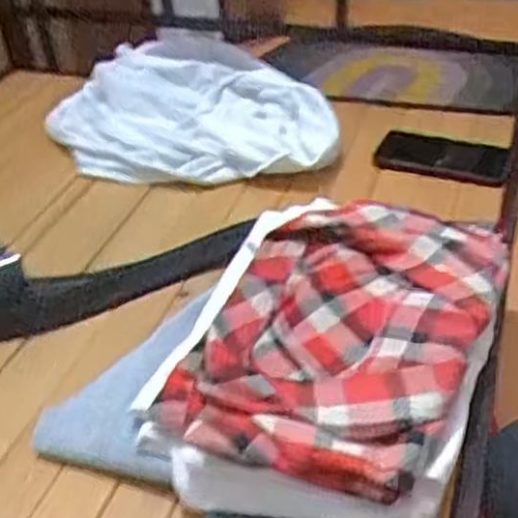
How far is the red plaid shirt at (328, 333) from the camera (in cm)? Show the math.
Endpoints: (394, 206), (278, 471)
Real size ≈ 23.0 cm
Apparent size = √((394 − 278)² + (471 − 206)²) = 289 px
Focal length ≈ 750 px
Distance = focal length × real size ÷ apparent size = 750 × 23.0 ÷ 289 = 59.7 cm
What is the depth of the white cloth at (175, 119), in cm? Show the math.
Endpoints: (45, 117), (337, 117)
Real size ≈ 38.7 cm
Apparent size = 337 − 45 = 292 px
Distance = focal length × real size ÷ apparent size = 750 × 38.7 ÷ 292 = 99.4 cm
